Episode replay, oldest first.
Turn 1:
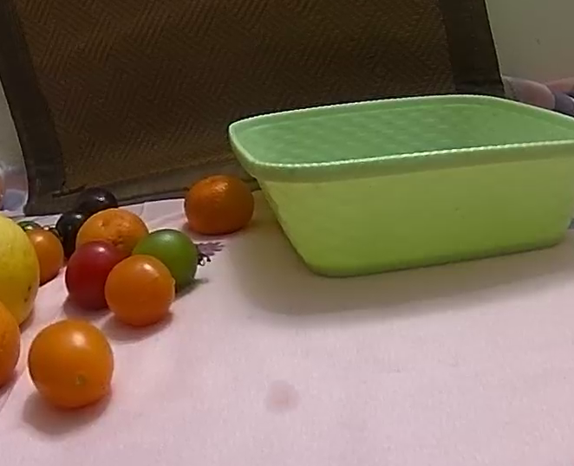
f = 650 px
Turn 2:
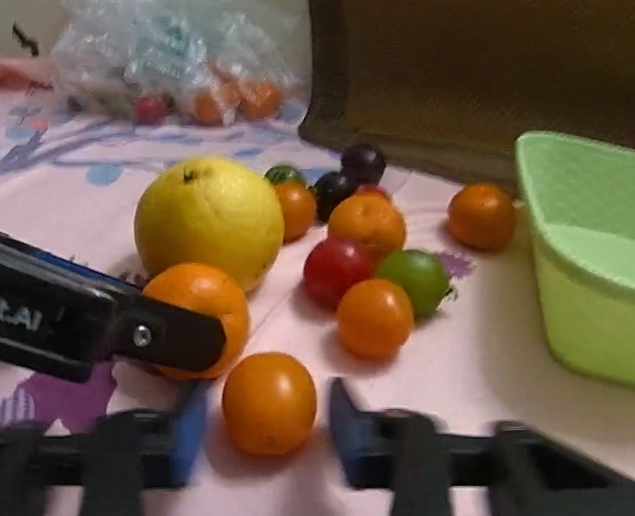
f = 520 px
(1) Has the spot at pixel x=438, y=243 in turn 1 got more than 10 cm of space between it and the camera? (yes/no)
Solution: yes
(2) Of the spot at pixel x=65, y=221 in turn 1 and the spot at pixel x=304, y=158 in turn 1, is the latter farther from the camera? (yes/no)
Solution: yes
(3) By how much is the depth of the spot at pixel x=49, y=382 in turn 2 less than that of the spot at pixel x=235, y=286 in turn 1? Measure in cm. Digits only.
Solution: 10.7
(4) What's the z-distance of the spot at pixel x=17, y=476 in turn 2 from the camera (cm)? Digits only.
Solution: 6.4
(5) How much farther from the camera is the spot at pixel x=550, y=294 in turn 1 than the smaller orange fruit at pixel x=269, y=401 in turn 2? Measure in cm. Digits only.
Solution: 9.5
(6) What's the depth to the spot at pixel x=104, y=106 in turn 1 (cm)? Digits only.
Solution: 50.0
